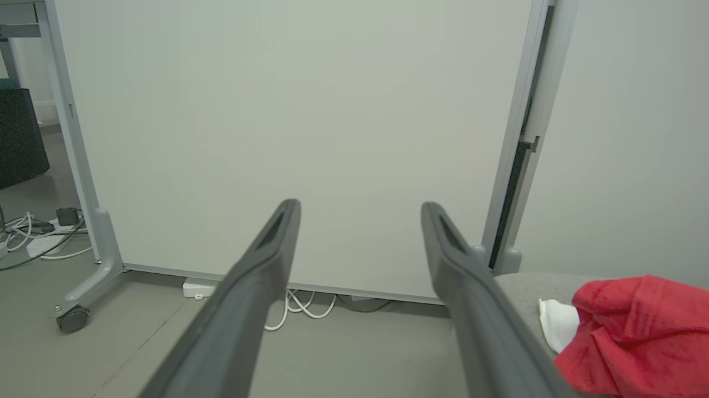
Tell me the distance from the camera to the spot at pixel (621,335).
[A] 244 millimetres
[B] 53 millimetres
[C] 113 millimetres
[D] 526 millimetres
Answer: A
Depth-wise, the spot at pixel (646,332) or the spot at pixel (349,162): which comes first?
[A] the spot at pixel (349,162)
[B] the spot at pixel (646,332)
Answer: B
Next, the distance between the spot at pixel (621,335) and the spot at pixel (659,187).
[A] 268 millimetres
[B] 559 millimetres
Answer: B
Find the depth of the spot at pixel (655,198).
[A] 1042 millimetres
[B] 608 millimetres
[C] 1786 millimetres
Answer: B
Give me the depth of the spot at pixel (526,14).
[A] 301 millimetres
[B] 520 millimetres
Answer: B
